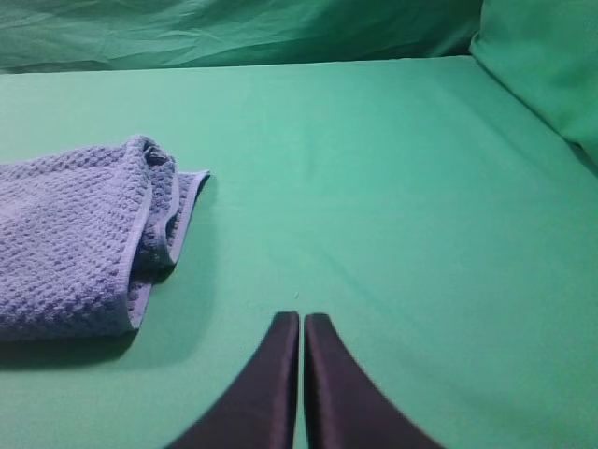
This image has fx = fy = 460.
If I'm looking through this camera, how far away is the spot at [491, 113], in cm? 50.3 cm
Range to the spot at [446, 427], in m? 0.231 m
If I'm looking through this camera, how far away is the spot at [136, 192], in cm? 33.3 cm
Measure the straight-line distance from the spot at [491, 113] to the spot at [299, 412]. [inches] 18.6 in
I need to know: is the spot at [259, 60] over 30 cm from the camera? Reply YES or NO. YES
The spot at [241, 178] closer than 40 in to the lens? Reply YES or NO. YES
